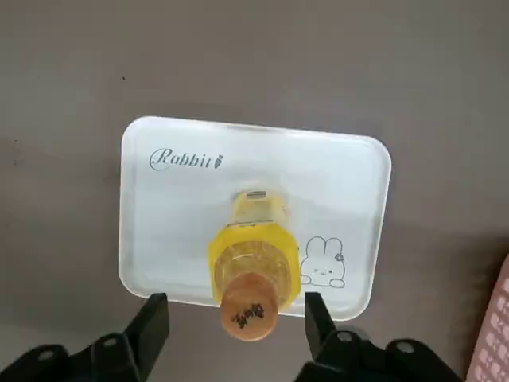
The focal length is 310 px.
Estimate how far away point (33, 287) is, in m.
0.397
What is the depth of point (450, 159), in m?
0.342
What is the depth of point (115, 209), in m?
0.375
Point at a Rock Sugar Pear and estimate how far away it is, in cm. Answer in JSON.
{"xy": [254, 267], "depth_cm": 17.2}
